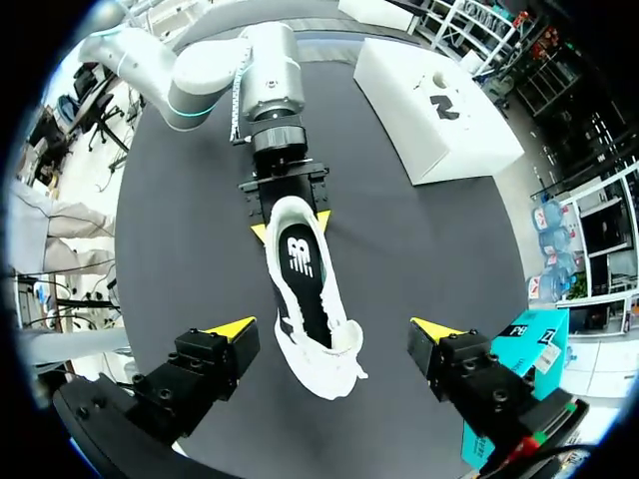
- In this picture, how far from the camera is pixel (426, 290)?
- Close to 35 centimetres.
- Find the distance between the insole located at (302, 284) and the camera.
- About 29 centimetres.
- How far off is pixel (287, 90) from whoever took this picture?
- Pixel (287, 90) sits about 22 centimetres away.
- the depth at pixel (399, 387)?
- Somewhere near 31 centimetres.
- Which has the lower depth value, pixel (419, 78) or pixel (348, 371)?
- Pixel (348, 371) is closest.
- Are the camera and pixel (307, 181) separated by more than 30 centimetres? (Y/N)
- Y
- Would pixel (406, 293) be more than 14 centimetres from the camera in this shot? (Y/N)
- Y
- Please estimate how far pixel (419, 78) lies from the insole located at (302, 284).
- My estimate is 64 centimetres.
